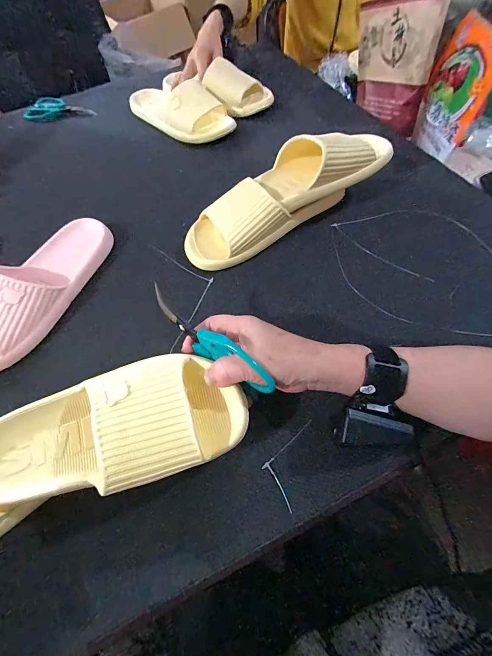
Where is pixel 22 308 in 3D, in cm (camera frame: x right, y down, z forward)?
(-26.8, -2.4, 37.1)

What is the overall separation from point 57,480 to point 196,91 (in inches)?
26.21

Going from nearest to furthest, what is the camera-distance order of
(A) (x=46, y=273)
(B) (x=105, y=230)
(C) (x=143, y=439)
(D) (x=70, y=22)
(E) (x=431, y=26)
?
(C) (x=143, y=439)
(A) (x=46, y=273)
(B) (x=105, y=230)
(E) (x=431, y=26)
(D) (x=70, y=22)

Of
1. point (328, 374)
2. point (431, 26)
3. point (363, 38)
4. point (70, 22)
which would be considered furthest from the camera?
point (70, 22)

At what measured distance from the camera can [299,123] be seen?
2.009 feet

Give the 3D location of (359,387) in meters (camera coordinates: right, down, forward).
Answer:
(0.101, 0.053, 0.275)

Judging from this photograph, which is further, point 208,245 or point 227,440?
point 208,245

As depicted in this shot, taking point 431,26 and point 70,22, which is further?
point 70,22

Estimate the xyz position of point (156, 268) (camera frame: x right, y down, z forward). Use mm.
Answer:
(-128, -85, 441)

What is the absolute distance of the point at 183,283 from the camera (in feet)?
1.43

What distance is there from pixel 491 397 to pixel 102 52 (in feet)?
4.97

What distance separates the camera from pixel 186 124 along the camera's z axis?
58.4 cm

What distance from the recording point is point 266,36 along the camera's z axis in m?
1.06

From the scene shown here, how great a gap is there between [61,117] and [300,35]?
800mm

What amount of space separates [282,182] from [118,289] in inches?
11.03

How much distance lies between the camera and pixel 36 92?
3.685ft

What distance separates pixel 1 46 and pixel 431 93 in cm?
132.2

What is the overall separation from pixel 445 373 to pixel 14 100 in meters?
1.56

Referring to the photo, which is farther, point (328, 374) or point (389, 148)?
point (389, 148)

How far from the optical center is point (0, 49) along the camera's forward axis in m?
1.02

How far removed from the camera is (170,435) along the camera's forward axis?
24.7 centimetres

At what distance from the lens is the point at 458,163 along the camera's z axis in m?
0.61

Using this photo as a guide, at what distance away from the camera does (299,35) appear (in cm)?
98.5
